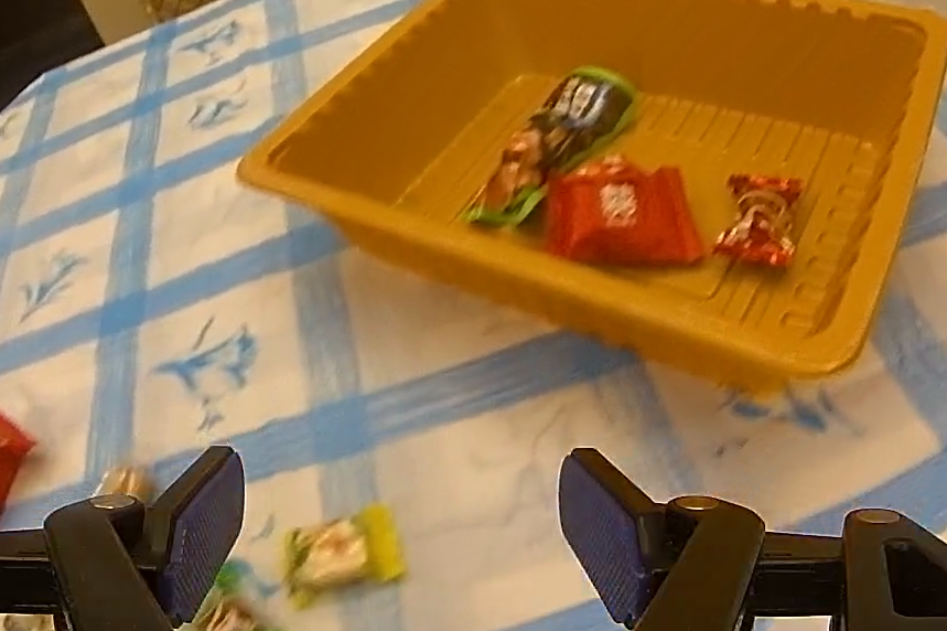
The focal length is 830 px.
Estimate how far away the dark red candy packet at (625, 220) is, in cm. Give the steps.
True span ≈ 4.5 cm
Endpoints: (625, 160), (625, 265)
Span in the image = 265 - 160 = 105 px
Depth = focal length · true span / span in the image = 830 · 4.5 / 105 = 35.6 cm
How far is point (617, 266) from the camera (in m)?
0.350
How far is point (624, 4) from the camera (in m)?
0.411
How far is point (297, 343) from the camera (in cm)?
37.8
